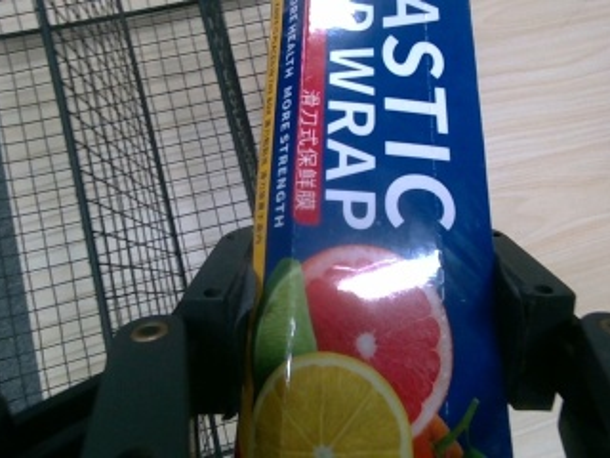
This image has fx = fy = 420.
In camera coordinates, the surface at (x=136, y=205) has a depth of 33 centimetres.
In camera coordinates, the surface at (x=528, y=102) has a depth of 35 centimetres.
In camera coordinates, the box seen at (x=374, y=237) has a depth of 8 centimetres.
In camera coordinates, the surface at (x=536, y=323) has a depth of 7 centimetres.
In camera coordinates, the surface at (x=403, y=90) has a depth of 9 centimetres.
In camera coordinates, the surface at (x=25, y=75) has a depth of 33 centimetres.
